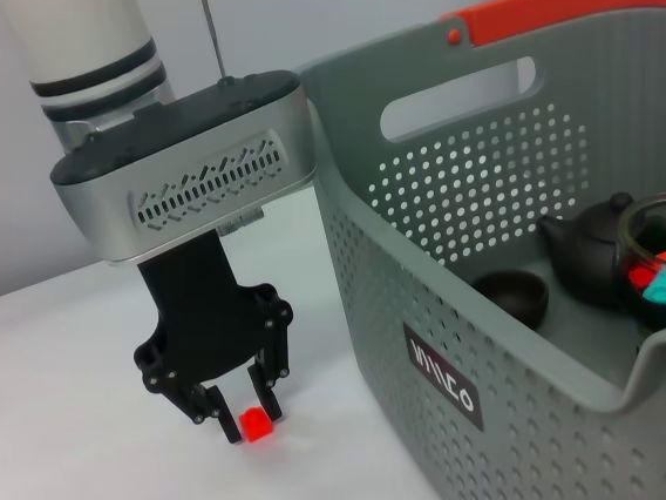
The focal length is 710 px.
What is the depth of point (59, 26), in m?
0.29
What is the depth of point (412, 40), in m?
0.42
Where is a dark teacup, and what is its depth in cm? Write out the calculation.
Location: (512, 294)
Edge pixels: (492, 272), (545, 311)
Apparent span = sqrt((545 - 492)^2 + (311 - 272)^2) = 66 px
True span: about 4.4 cm
Depth = focal length * true span / apparent span = 710 * 4.4 / 66 = 47.3 cm
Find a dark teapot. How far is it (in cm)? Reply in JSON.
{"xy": [584, 259], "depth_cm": 44.5}
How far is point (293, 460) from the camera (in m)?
0.40
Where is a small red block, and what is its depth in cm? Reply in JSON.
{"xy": [256, 424], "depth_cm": 41.8}
